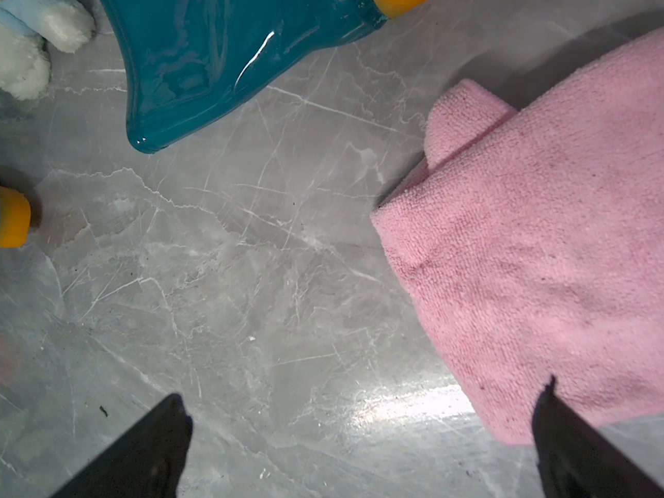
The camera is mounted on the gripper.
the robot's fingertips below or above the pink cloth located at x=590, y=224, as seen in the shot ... below
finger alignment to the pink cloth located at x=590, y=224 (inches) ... 5 right; 0 up
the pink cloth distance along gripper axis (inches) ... 4
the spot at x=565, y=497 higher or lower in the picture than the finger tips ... lower
